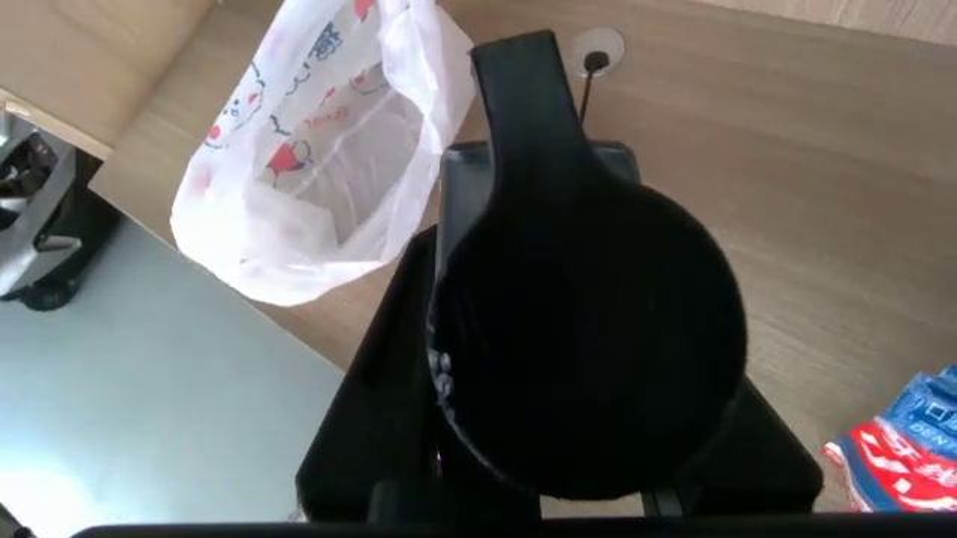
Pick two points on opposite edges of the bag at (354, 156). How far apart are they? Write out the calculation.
Physical span ~ 18.2 cm
Endpoints: (237, 87), (427, 200)
Span in the image = sqrt((427 - 237)**2 + (200 - 87)**2) = 221 px
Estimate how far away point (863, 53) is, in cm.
40.5
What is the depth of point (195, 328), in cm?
151.1
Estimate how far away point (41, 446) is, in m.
1.54
